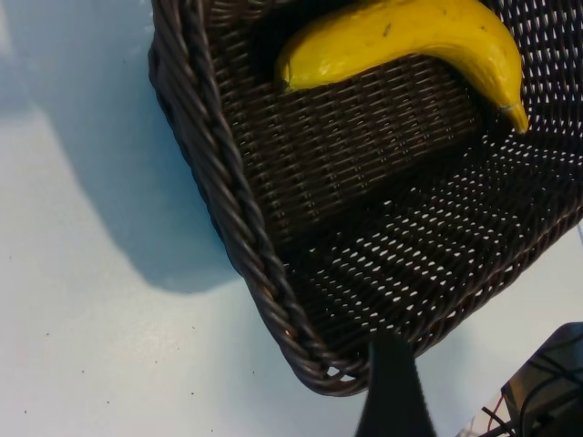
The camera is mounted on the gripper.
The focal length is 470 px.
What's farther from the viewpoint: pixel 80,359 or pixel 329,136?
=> Pixel 329,136.
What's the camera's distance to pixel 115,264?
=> 0.182 m.
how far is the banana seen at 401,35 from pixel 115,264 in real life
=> 0.146 m.
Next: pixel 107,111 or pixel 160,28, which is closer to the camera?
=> Pixel 160,28.
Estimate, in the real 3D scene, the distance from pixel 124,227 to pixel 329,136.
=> 0.096 m.
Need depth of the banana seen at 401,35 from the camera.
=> 0.194 m.
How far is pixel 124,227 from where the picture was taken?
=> 0.182 m.
